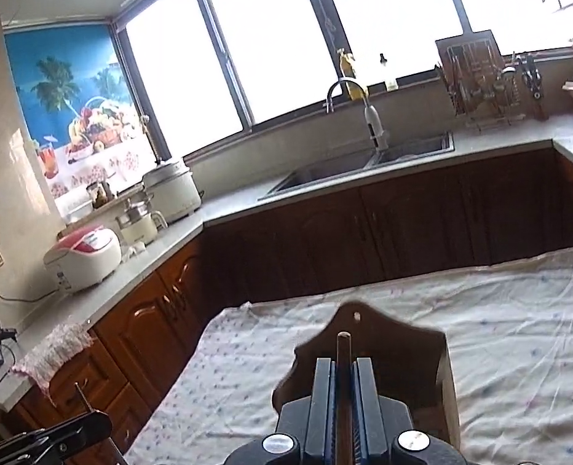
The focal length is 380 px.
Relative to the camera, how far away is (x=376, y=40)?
1.733m

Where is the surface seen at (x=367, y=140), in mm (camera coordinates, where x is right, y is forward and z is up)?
(386, 1781, 455)

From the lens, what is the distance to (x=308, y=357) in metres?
0.334

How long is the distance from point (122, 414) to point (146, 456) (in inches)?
29.08

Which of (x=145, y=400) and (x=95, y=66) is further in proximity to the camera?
(x=95, y=66)

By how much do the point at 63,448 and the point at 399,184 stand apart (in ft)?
4.089

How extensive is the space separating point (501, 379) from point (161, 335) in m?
1.205

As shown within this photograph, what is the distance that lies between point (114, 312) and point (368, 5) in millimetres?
1813

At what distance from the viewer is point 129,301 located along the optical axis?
1.228 m

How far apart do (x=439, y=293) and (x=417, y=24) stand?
1627mm

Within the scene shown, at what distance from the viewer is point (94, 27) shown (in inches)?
79.53

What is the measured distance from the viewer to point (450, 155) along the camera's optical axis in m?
1.168

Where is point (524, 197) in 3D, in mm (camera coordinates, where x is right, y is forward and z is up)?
(787, 1088, 136)

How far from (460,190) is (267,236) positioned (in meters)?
0.771

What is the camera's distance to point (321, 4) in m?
1.757

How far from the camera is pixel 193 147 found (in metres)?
2.408

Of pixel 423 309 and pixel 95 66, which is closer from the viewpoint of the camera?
pixel 423 309

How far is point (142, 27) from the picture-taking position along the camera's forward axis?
7.132 feet

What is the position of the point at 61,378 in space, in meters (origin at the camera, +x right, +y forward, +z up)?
(-0.681, 0.912, -0.401)

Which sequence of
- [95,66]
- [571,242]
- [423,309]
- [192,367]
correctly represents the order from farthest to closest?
[95,66], [571,242], [192,367], [423,309]

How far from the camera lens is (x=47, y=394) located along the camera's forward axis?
82.7cm

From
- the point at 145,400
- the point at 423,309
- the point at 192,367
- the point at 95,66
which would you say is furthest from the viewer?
the point at 95,66

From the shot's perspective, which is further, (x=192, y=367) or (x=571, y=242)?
(x=571, y=242)
